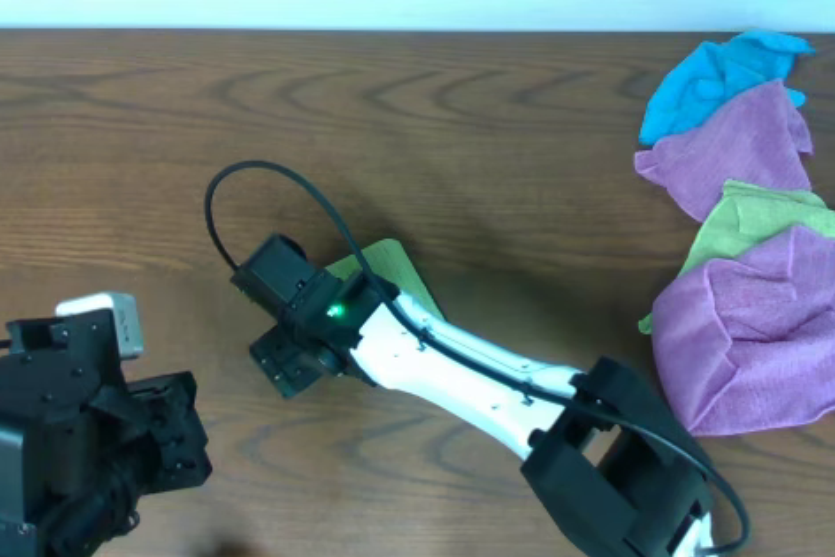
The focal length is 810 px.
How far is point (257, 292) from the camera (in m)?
0.681
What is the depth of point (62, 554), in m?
0.409
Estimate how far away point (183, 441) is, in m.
0.496
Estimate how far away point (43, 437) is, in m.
0.376
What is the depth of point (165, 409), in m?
0.489
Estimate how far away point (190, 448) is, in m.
0.497
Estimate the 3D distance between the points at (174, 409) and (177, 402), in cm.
0.5
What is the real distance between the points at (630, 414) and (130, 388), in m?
0.312
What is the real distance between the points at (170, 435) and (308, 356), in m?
0.154
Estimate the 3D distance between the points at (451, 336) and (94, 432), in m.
0.249
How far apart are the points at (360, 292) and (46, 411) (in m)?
0.287
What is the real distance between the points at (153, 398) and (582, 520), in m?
0.267
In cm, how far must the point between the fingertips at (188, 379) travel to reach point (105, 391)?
8.5
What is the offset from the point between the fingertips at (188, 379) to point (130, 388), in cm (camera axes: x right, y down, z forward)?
-1.3, -0.1, -8.5
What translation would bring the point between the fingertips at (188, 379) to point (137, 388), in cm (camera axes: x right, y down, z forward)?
-0.7, -0.1, -8.9
